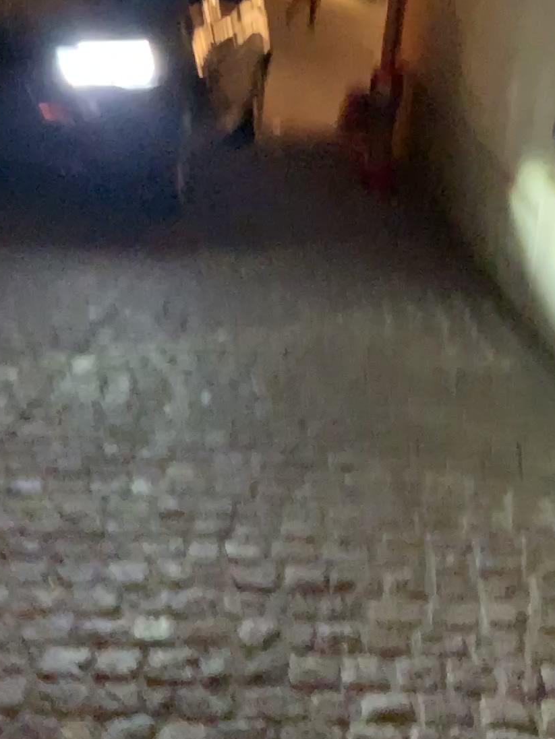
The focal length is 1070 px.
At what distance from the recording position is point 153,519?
2711 mm

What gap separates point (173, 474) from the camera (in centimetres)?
295

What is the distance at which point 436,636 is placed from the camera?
2218 millimetres

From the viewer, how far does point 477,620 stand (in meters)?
2.27

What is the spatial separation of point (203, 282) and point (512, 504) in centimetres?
233

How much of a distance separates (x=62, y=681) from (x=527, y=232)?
9.33 ft

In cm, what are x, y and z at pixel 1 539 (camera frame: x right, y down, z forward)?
(-67, 41, 261)

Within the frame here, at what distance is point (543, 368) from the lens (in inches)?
148

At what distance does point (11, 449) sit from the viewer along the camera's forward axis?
3.09m

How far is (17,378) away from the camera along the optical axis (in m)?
3.59

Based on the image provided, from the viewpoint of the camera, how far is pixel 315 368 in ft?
12.3

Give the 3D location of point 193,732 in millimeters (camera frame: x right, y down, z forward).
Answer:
(-149, 646, 1946)

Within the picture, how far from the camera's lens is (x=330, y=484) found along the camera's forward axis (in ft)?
9.46

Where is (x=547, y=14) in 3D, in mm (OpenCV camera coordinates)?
(1093, -1434, 4226)
